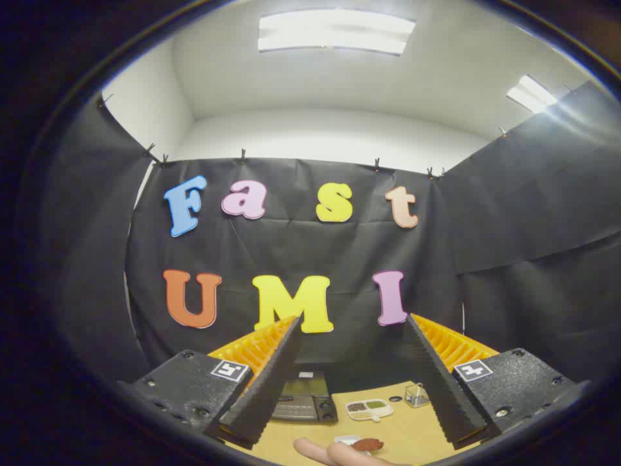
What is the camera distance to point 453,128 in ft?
5.96

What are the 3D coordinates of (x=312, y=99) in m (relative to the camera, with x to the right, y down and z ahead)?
(-0.077, -1.651, 1.825)

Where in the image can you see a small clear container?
(416, 395)

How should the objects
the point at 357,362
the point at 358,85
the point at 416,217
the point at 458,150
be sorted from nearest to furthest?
1. the point at 357,362
2. the point at 416,217
3. the point at 358,85
4. the point at 458,150

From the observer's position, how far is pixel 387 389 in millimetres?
646

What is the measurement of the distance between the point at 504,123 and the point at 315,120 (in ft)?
7.77

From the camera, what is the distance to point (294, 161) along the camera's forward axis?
1137mm

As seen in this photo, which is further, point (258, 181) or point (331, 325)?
point (258, 181)

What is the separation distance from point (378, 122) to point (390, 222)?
1.58 m

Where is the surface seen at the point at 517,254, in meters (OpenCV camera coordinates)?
(0.883, 0.109, 0.557)

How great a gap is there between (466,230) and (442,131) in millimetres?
1901

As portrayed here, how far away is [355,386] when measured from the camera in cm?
69.8

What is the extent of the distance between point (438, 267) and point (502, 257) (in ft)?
1.17

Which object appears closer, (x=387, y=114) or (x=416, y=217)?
(x=416, y=217)

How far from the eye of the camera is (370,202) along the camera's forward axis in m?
1.08

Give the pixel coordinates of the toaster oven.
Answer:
(305, 398)

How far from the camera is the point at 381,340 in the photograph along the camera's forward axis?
0.80 meters

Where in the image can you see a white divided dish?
[369,408]

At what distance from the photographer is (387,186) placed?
1.13 m

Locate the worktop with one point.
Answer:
[404, 430]

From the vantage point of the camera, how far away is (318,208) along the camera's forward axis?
1047mm
